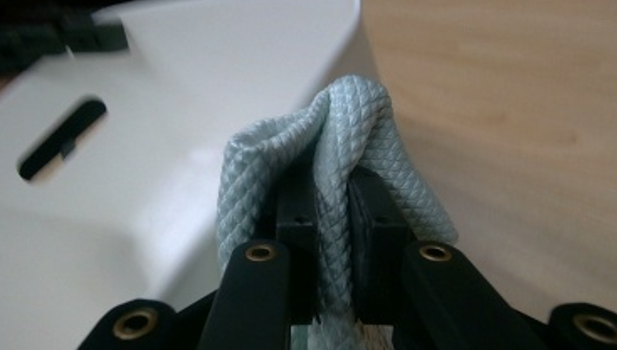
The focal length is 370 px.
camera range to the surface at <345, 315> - 79 mm
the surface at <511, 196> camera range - 217 mm
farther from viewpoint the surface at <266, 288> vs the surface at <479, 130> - the surface at <479, 130>
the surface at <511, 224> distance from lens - 207 mm
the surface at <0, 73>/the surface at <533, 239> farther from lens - the surface at <0, 73>
